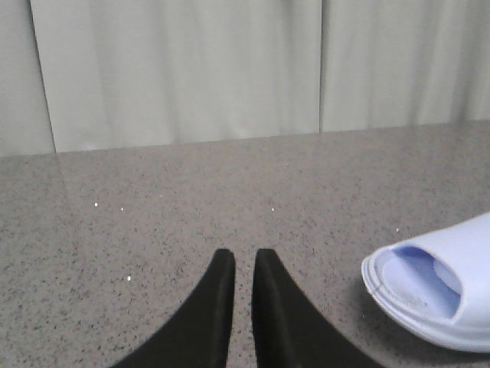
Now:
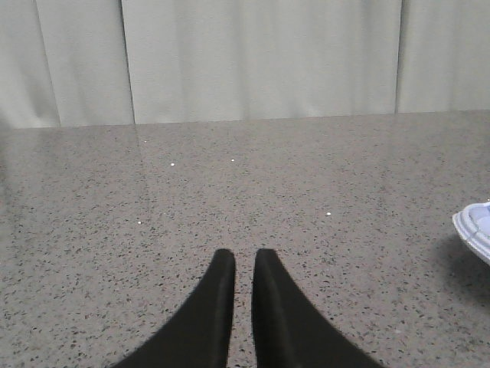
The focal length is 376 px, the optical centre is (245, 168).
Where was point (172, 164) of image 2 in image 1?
[96, 204]
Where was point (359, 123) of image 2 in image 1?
[286, 145]
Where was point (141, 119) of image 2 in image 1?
[62, 146]
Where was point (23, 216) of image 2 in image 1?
out of view
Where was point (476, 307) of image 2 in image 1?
[382, 353]
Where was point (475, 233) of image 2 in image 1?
[378, 287]
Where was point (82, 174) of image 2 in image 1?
out of view
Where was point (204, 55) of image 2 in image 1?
[128, 80]
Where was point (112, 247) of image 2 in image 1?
[27, 318]
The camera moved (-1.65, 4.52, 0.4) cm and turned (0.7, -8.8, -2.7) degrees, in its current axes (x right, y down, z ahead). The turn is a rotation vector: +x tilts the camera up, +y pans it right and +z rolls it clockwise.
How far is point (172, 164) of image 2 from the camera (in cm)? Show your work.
In image 1: (96, 204)
Lens distortion: small
Corrected for the turn = (96, 204) rotated by (-0.7, 8.8, 2.7) degrees = (158, 201)
Shift in y = 201 - 164 = 37 px
Pixels from centre = 201 - 168 = 33 px
Depth = (focal length × move down - pixels from centre × move ahead) / shift = (376 × 4.52 - 33 × 0.4) / 37 = (1699.52 - 13.2) / 37 = 1686.32 / 37 = 45.6 cm
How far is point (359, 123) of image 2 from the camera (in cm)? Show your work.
In image 1: (286, 145)
Lens distortion: small
Corrected for the turn = (286, 145) rotated by (-0.7, 8.8, 2.7) degrees = (347, 152)
Shift in y = 152 - 123 = 29 px
Pixels from centre = 152 - 168 = -16 px
Depth = (focal length × move down - pixels from centre × move ahead) / shift = (376 × 4.52 - (-16) × 0.4) / 29 = (1699.52 - (-6.4)) / 29 = 1705.92 / 29 = 58.8 cm
